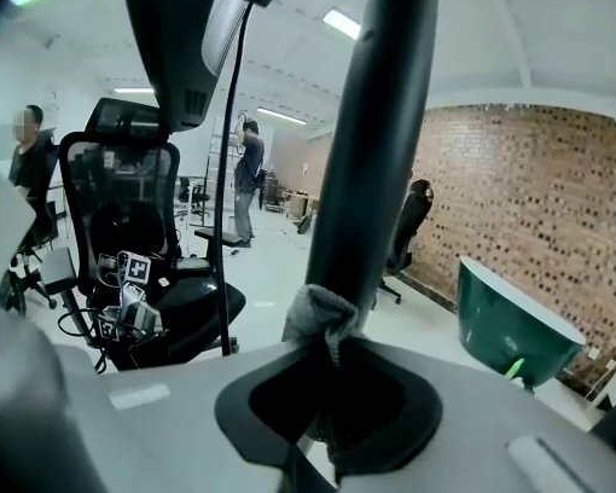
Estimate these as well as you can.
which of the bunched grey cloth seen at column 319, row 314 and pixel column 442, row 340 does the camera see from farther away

pixel column 442, row 340

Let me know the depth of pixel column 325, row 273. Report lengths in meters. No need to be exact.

0.1 metres

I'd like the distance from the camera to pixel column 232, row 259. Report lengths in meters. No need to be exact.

2.1 metres

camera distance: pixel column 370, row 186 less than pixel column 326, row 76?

yes

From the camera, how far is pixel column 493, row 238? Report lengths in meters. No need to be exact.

1.3 metres

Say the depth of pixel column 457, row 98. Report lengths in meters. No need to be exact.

1.5 metres

